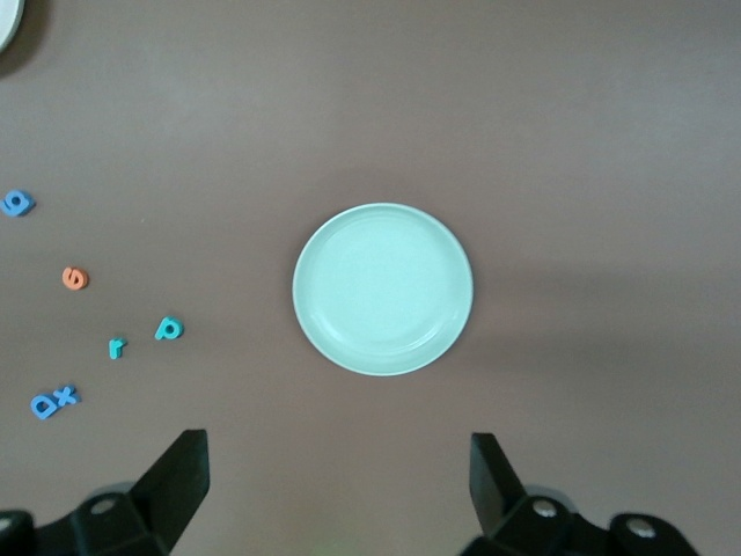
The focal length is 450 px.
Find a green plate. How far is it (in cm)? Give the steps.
Position in the image: (384, 280)
Edges: (293, 289), (472, 289)
Size in the image = 472 − 293 = 179 px
Real size ≈ 20.0 cm
Depth = focal length × real size ÷ size in the image = 450 × 20.0 ÷ 179 = 50.3 cm
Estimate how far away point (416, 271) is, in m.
0.508
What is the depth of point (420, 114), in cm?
47.6
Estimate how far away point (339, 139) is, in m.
0.486
